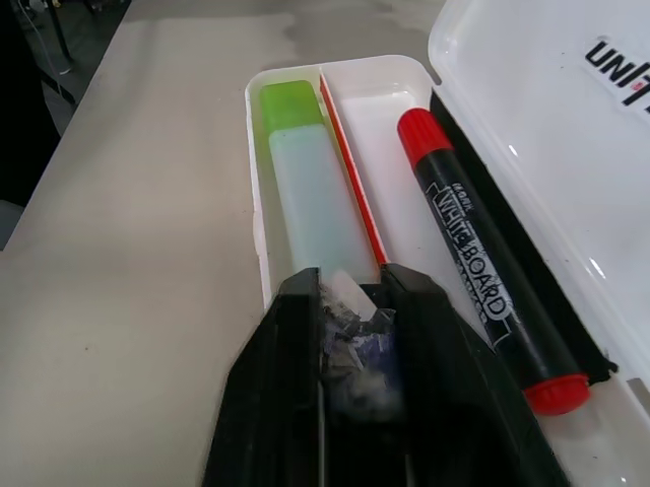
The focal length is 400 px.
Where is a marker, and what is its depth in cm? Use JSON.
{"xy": [522, 334], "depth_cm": 10.8}
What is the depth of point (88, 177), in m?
0.193
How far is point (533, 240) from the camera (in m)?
0.126
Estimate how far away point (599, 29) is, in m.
0.116
